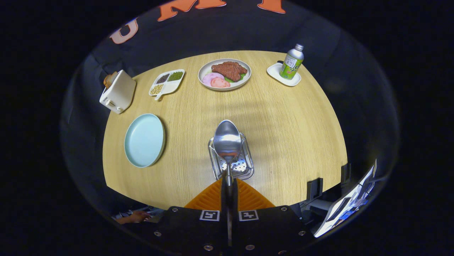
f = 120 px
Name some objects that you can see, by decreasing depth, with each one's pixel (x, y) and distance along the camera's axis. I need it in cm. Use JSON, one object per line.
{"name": "oval white plate", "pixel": [206, 68], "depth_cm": 41.4}
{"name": "oval white plate", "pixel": [273, 70], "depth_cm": 40.4}
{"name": "white divided tray", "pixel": [168, 87], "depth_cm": 40.2}
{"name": "cooked meat", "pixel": [232, 70], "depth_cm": 37.7}
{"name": "light blue plate", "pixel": [144, 141], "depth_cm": 33.3}
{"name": "green bottle", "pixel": [294, 57], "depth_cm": 27.3}

